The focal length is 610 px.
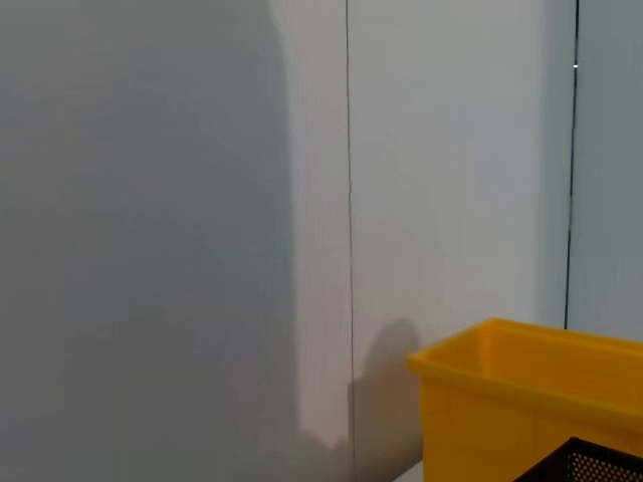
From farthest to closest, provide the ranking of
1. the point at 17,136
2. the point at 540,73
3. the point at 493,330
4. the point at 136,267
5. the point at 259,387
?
the point at 540,73, the point at 493,330, the point at 259,387, the point at 136,267, the point at 17,136

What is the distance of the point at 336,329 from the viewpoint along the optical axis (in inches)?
19.01

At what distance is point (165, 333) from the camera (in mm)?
376

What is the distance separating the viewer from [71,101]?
0.323 metres

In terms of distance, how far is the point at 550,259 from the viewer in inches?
29.21

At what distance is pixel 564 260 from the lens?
770mm

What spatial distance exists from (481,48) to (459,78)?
4.8cm

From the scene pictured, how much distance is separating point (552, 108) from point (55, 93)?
1.866 feet

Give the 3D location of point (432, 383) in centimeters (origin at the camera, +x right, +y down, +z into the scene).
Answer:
(8.6, 10.2, 44.9)

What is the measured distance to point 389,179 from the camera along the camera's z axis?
0.512 metres

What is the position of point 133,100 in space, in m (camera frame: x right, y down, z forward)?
(-0.102, -0.081, 0.347)

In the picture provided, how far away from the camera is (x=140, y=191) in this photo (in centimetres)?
35.5

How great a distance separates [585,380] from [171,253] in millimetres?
343

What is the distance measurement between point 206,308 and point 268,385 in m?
0.083

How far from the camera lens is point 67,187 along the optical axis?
12.84 inches

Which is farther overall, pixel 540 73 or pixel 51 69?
pixel 540 73

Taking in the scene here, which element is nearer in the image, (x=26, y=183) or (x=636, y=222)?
(x=26, y=183)
